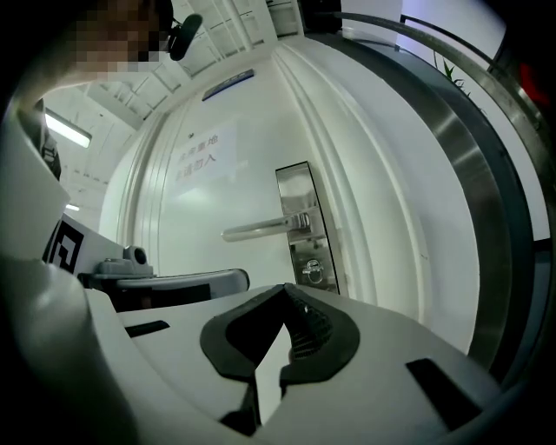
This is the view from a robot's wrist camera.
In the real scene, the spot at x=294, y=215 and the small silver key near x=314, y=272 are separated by 10.0 cm, point to point.
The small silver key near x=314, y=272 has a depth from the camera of 19.9 cm.
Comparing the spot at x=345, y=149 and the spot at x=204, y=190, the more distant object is the spot at x=204, y=190.
